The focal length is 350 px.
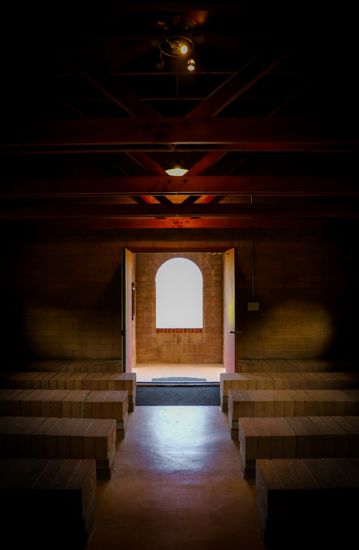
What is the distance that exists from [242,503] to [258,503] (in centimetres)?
37

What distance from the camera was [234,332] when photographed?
5582 mm

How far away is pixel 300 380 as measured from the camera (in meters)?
5.11

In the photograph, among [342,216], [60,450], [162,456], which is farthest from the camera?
[342,216]

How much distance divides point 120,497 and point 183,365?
543 centimetres

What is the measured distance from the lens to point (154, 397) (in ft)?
20.2

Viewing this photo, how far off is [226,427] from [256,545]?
2.20 meters

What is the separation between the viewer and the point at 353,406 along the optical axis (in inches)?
170

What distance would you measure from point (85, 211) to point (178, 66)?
82.5 inches

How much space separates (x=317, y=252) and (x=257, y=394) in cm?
283

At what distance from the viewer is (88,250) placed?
6.14 m

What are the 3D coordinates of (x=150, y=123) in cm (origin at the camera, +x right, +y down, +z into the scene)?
(-21, -107, 251)

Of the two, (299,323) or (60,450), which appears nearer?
(60,450)

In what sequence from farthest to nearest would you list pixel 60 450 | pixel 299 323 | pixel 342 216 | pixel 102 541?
1. pixel 299 323
2. pixel 342 216
3. pixel 60 450
4. pixel 102 541

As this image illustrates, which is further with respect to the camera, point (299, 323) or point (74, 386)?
point (299, 323)

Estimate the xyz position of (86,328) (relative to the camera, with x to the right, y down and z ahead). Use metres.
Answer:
(-1.61, 0.93, 6.14)

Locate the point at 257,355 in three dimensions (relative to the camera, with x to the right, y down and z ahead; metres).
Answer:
(1.34, 1.38, 6.09)

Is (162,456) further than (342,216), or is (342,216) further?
(342,216)

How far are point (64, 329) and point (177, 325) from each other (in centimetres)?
344

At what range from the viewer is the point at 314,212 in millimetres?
4695

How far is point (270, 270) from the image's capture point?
6.09 metres

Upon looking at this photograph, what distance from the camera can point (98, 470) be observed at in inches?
140

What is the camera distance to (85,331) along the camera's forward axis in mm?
6137
